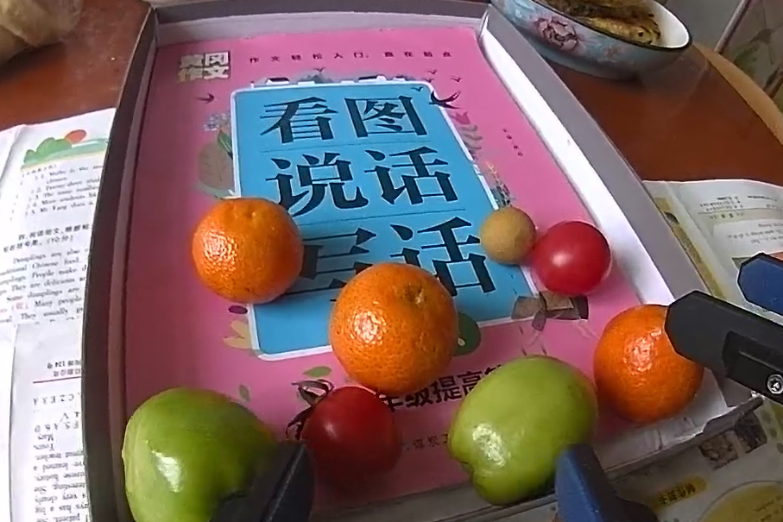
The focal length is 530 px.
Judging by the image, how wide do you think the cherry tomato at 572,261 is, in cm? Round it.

The estimated width of the cherry tomato at 572,261 is 3 cm.

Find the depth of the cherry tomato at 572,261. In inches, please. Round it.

The range from the camera to the cherry tomato at 572,261 is 8 in.

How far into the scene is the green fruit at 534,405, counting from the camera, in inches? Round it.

Seen from the camera, the green fruit at 534,405 lies at a depth of 6 in.

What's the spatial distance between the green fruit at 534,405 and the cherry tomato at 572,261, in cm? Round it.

The straight-line distance between the green fruit at 534,405 and the cherry tomato at 572,261 is 8 cm.

